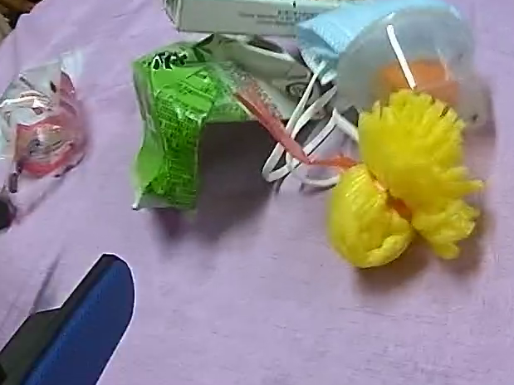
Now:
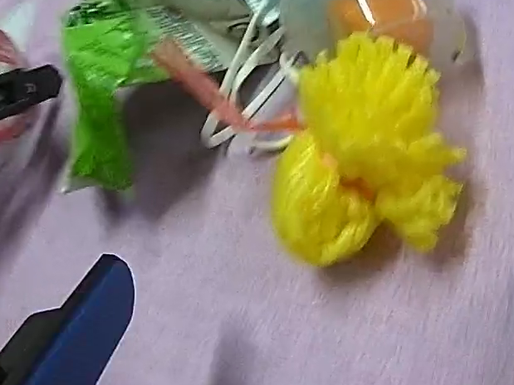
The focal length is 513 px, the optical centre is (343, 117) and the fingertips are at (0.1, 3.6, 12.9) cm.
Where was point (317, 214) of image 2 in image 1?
[367, 225]
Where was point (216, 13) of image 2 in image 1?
[278, 73]
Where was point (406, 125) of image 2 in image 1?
[441, 157]
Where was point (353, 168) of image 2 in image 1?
[399, 188]
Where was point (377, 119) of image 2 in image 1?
[420, 149]
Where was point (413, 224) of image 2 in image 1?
[441, 234]
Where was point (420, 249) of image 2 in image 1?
[445, 258]
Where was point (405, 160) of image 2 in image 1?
[439, 184]
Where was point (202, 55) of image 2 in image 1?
[267, 104]
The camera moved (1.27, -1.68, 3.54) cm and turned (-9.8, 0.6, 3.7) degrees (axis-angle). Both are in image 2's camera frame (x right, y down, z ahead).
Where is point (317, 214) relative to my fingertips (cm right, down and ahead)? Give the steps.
In image 1: (367, 225)
Lens distortion: small
With the camera's turn undone = (367, 225) rotated by (9.8, -0.6, -3.7) degrees = (365, 134)
Parallax in y = 134 - 214 = -80 px
Pixels from centre = 134 - 117 = 17 px
Depth = (focal length · move down - pixels from centre · move ahead) / parallax = (513 · (-1.68) - 17 · 3.54) / (-80) = (-861.84 - 60.18) / (-80) = -922.02 / (-80) = 11.5 cm
Right of the camera = (x - centre x) · depth / focal length = (317 - 343) · 11.5 / 513 = -0.6 cm
Down from the camera = (y - centre y) · depth / focal length = (214 - 117) · 11.5 / 513 = 2.2 cm
Offset = (right, down, depth) - fingertips = (-0.6, 2.2, 11.5) - (0.1, 3.6, 12.9) = (-0.7, -1.4, -1.4) cm
Between the fingers? maybe
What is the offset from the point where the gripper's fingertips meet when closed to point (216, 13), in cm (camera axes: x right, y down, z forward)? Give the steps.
In image 1: (278, 73)
Lens distortion: too large to triangulate
Estimated depth ≈ 17.3 cm
Right of the camera ≈ -4.5 cm
Down from the camera ≈ -3.6 cm
Offset = (right, down, depth) - fingertips = (-4.5, -3.6, 17.3) - (0.1, 3.6, 12.9) = (-4.6, -7.2, 4.4) cm
Between the fingers? no
